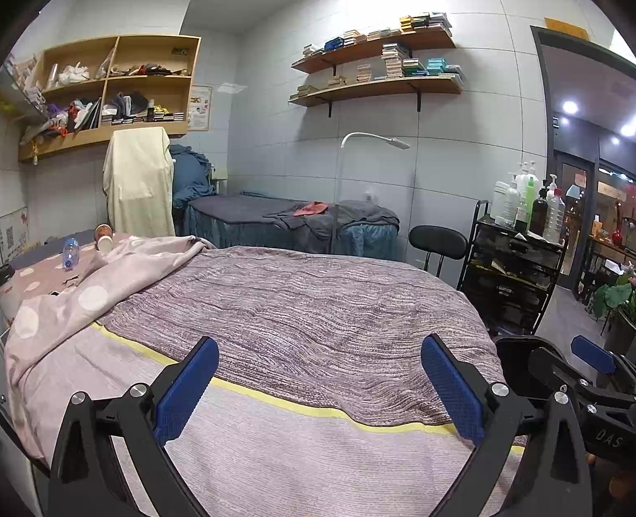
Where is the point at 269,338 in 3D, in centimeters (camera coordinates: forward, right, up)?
(32.3, -6.5, -10.7)

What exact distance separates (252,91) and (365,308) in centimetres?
275.6

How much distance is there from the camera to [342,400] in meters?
0.240

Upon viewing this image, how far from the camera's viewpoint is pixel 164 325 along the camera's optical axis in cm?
34.2

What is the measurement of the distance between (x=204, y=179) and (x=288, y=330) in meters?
2.506

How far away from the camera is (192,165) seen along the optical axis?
224.1 centimetres

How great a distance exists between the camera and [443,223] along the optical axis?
1.240 metres

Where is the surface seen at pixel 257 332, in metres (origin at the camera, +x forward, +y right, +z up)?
(0.330, -0.084, -0.101)

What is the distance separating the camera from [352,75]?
1315 mm

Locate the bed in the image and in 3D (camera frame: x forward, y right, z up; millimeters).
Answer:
(304, 303), at (417, -23, -75)

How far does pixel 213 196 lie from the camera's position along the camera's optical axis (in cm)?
213.3

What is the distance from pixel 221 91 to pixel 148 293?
3.044m

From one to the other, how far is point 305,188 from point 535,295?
5.609 ft

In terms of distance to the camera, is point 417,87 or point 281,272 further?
point 417,87

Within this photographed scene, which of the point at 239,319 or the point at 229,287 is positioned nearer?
the point at 239,319

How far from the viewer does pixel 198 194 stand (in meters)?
2.073

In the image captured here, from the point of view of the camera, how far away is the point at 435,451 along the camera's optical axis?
5.56 inches

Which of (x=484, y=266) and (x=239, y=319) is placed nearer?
(x=239, y=319)

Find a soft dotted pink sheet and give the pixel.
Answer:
(90, 286)
